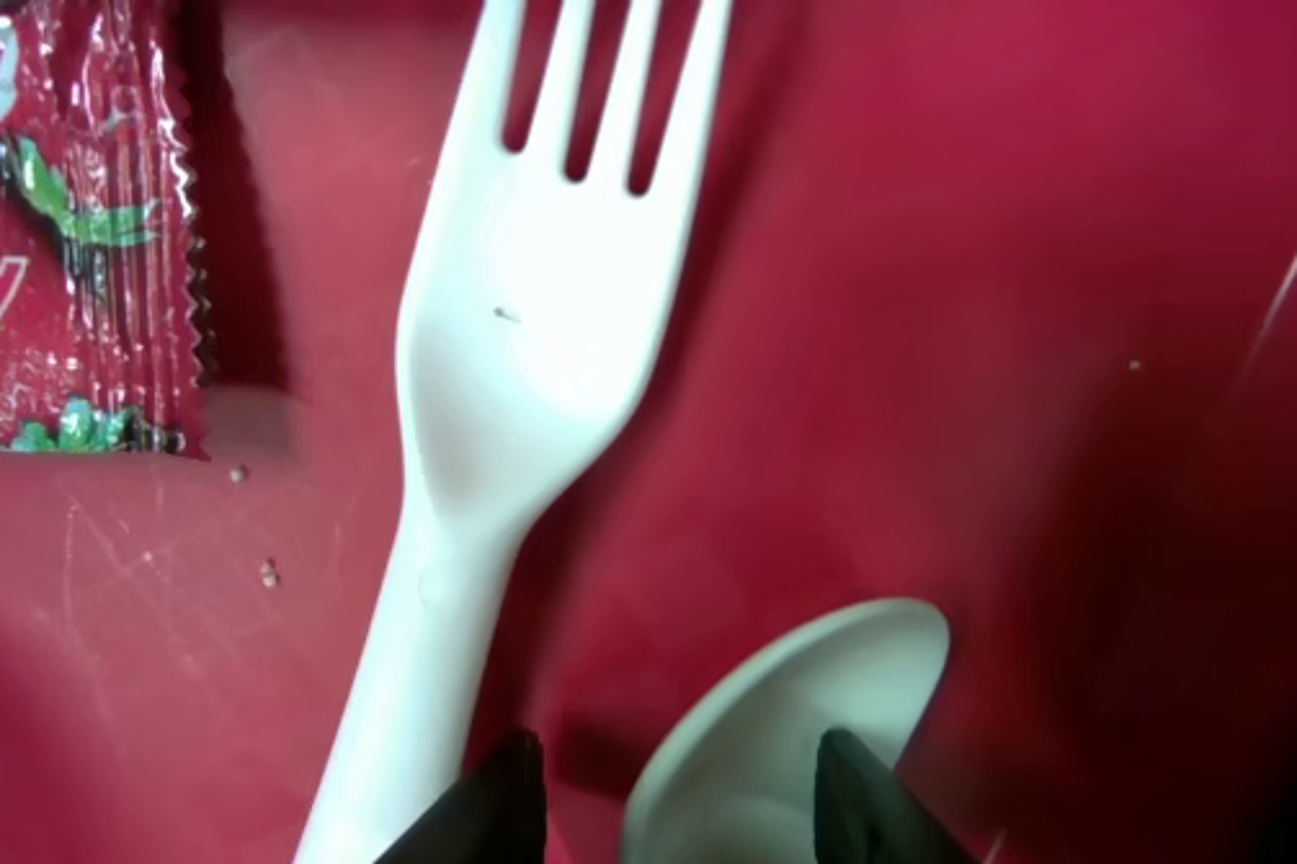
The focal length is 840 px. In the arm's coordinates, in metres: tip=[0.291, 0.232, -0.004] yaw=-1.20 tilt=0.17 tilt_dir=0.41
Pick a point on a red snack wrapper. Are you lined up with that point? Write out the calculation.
Red snack wrapper: pixel (29, 326)
Going straight down, the gripper lands at: (676, 768)
Error right in the picture ≈ -0.063 m
Error up in the picture ≈ 0.049 m
Picture right, in the arm's axes = (cos(yaw), sin(yaw)) = (cos(-1.20), sin(-1.20)) = (0.362, -0.932)
Picture up, in the arm's axes = (-sin(yaw), cos(yaw)) = (0.932, 0.362)
Move = error right × picture right + error up × picture up = -0.063 × (0.362, -0.932) + 0.049 × (0.932, 0.362) = (0.023, 0.076) m
New position = tip + move = (0.291, 0.232) + (0.023, 0.076) = (0.314, 0.308) m
Distance to move = √(0.023² + 0.076²) = 0.079 m
Lined up (within 0.02 m)? 0.079 ≥ 0.02, so no
